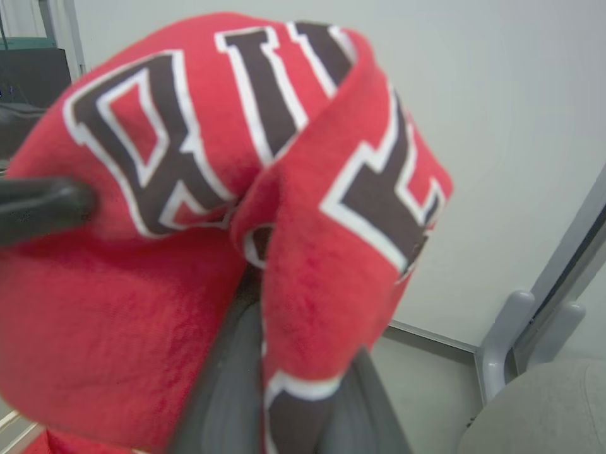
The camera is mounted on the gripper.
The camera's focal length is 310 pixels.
1. i need the depth for point (399, 402)
A rough figure will do. Don't use digits.
Sixty-one centimetres
2. How far into the scene is point (480, 225), counting from the camera? A rough figure will do. Don't use digits.
Fifty-three centimetres
3. dist point (499, 301) to point (600, 69)? A rough figure will do. Don't use digits.
Forty centimetres
4. Would point (574, 271) be farther from the viewpoint than point (600, 69)?
Yes
